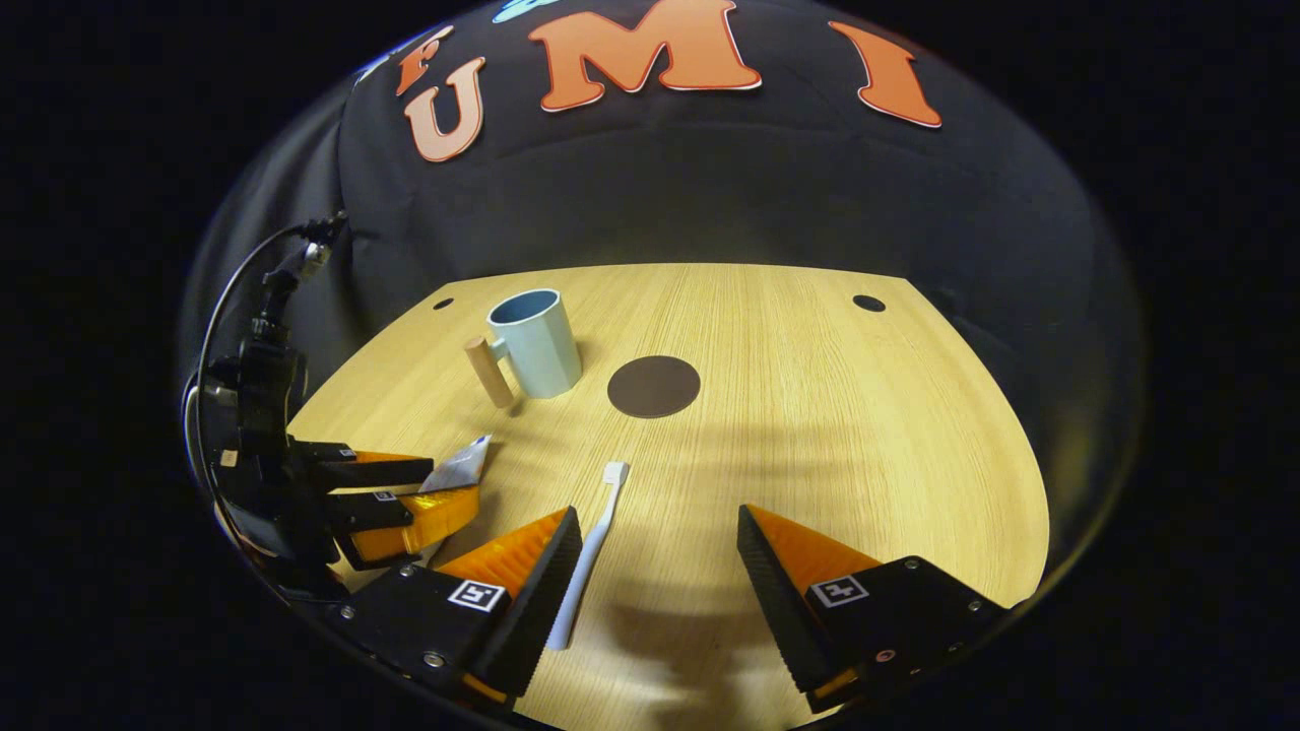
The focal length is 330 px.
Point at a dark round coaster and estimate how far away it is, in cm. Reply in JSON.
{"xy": [656, 379], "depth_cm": 29.6}
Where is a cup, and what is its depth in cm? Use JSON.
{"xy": [534, 343], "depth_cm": 26.2}
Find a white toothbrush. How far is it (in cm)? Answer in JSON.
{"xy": [615, 470], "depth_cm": 21.8}
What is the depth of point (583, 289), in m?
0.481
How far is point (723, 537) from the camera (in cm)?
17.4
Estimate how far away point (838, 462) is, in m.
0.201
